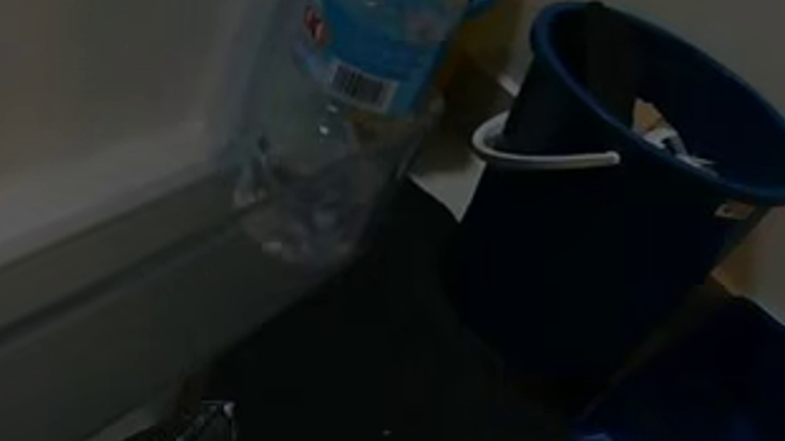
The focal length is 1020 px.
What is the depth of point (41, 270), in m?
0.386
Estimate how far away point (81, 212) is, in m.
0.410
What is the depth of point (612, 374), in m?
1.000
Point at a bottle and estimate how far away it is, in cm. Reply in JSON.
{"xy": [343, 97], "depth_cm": 42.1}
